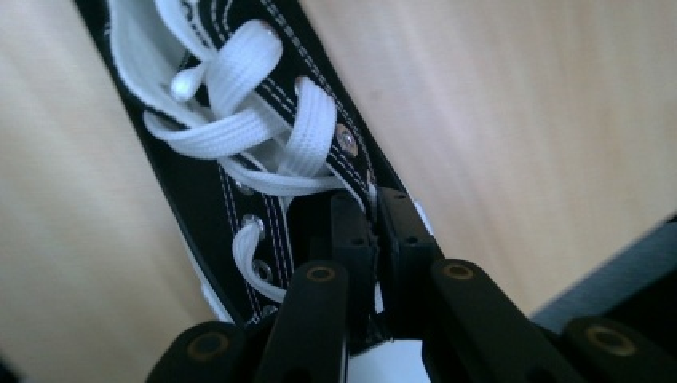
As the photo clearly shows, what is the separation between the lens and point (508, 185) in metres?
0.216

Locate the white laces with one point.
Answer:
(262,126)

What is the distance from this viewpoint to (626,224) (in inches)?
9.64

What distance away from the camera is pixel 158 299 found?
0.179 meters

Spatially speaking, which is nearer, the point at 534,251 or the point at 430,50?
the point at 430,50

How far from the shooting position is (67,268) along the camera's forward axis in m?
0.166

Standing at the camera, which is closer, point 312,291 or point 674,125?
point 312,291

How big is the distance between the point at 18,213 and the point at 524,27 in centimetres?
27.8

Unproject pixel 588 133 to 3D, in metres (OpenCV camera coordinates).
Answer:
(0.162, -0.038, 0.223)

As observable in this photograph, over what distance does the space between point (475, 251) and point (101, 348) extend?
217 mm

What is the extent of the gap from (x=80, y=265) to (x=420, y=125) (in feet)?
0.619

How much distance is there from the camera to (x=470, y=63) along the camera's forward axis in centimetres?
19.5

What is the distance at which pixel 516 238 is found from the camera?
0.225 metres

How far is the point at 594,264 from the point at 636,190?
0.192 ft

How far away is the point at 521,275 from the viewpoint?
23.1 cm

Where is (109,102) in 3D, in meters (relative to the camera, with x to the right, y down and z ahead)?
(-0.105, -0.040, 0.158)

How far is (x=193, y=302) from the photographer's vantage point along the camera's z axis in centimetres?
18.4

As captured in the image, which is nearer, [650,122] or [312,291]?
[312,291]
